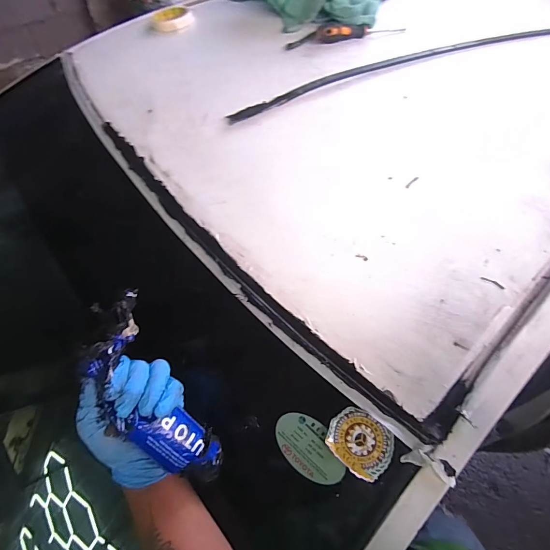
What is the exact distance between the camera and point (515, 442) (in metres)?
1.001

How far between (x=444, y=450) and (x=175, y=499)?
11.30 inches

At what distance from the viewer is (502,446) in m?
1.037

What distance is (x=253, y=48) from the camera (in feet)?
2.284

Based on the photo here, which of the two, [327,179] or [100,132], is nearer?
[327,179]

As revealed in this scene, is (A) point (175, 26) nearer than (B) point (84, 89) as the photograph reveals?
No

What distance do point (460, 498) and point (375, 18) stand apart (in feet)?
5.676

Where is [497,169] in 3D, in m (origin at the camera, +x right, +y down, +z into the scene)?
(0.330, -0.157, 0.513)

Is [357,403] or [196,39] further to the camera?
[196,39]

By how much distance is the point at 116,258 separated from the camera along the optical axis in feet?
1.667

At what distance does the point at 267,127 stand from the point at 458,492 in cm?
167.2

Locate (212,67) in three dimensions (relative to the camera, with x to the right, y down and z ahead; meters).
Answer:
(-0.121, -0.399, 0.665)

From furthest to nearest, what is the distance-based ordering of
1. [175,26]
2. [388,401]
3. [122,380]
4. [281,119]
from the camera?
[175,26] > [281,119] > [388,401] > [122,380]

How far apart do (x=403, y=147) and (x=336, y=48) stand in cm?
29.6

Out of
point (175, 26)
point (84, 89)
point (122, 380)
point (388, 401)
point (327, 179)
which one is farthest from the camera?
point (175, 26)

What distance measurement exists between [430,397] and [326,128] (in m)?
0.419

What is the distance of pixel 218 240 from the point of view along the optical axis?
48.1cm

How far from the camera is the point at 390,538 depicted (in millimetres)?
352

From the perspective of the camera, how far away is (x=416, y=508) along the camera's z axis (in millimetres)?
358

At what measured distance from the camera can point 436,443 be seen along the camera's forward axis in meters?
0.371

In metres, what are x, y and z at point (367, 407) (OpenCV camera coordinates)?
(0.103, 0.148, 0.387)

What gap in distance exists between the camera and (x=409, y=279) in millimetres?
438

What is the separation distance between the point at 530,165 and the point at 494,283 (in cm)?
22.6
